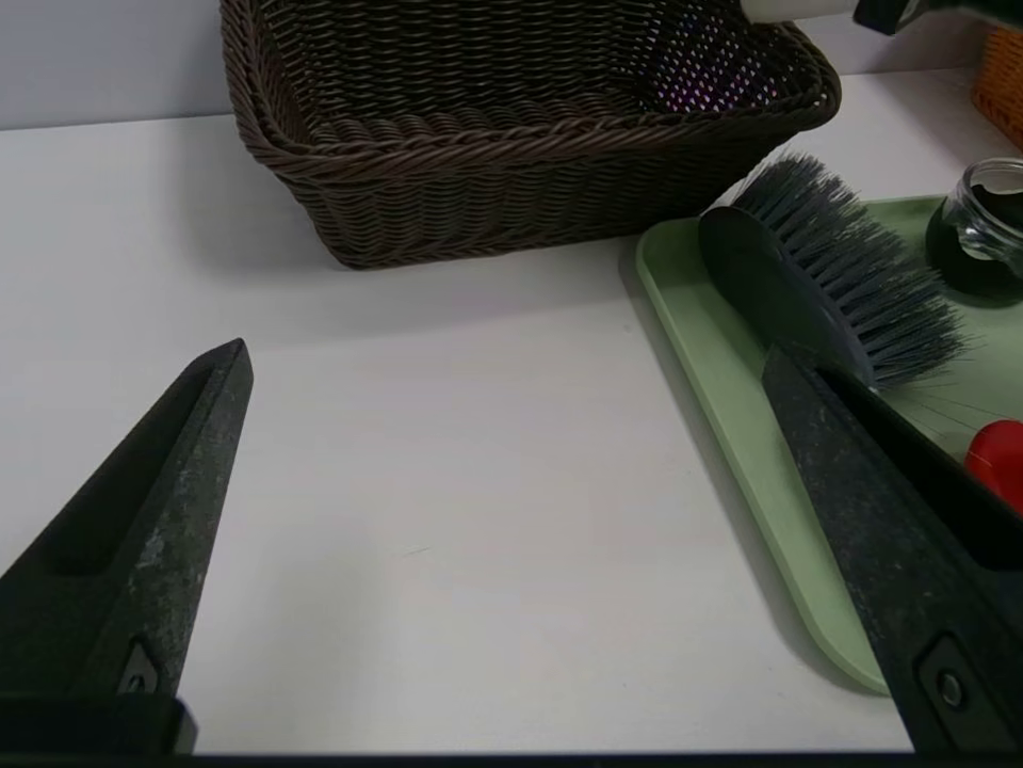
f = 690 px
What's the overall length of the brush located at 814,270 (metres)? 0.134 m
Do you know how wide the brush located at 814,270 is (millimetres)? 86 mm
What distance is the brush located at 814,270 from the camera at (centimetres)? 33.9 cm
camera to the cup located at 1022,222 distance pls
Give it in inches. 15.1 in
